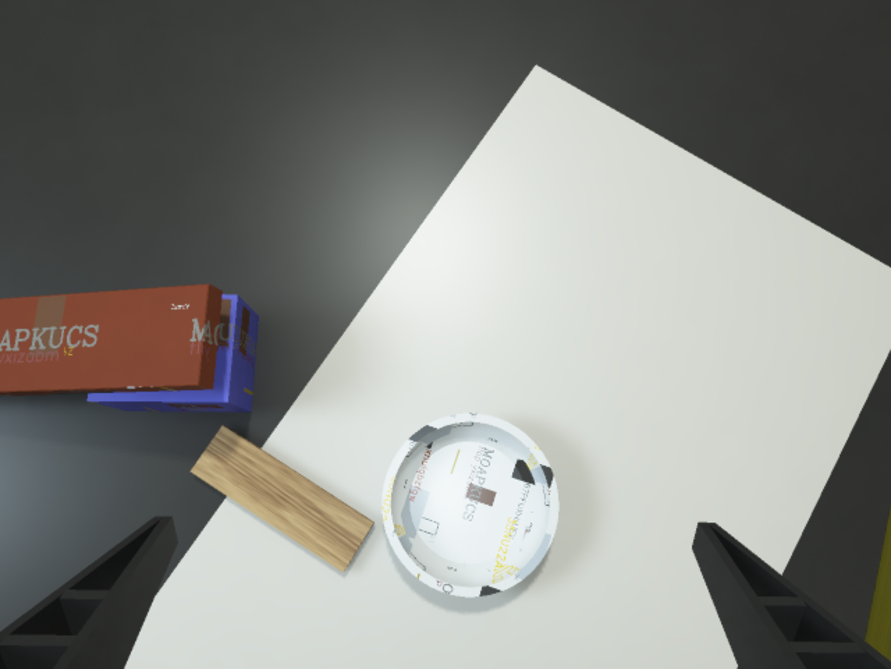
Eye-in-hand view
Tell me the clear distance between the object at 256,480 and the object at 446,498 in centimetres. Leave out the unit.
1.1
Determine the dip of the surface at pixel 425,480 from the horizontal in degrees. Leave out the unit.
0
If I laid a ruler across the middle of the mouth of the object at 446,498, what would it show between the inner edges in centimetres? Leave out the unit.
8.3
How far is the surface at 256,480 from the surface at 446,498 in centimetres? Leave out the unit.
10.3
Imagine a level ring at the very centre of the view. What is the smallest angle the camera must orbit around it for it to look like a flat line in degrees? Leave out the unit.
76
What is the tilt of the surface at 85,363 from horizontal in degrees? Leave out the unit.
14
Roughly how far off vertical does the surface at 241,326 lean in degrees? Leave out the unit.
1
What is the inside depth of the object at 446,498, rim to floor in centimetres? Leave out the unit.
1.8
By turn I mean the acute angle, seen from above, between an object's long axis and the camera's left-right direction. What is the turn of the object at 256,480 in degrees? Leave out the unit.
32
